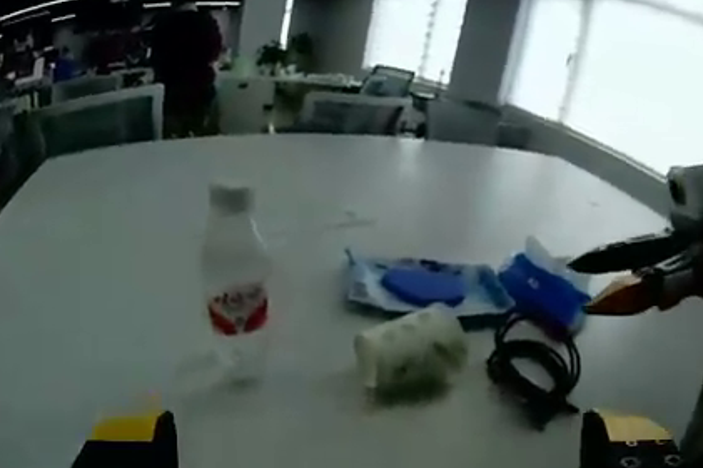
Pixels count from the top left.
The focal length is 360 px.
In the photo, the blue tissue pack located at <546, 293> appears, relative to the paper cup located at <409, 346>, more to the right.
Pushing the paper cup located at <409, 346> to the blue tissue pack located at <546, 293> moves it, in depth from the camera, farther
